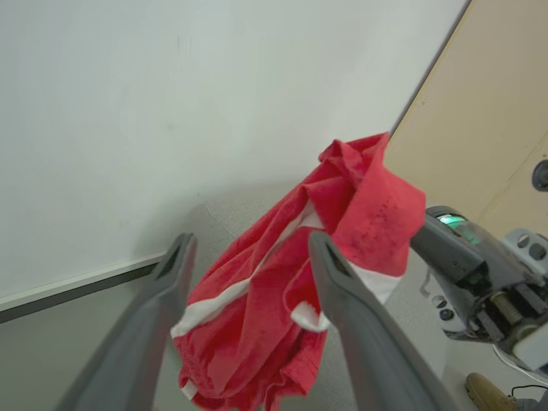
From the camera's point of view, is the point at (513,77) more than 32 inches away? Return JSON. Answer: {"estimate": true}
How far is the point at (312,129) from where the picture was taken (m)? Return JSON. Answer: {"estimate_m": 0.980}
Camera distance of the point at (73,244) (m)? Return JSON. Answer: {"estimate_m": 0.523}
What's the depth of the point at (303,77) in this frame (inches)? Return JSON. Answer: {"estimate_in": 31.5}
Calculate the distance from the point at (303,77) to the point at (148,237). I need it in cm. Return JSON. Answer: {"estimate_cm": 60.2}
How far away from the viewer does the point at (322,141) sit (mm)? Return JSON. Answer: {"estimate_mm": 1069}
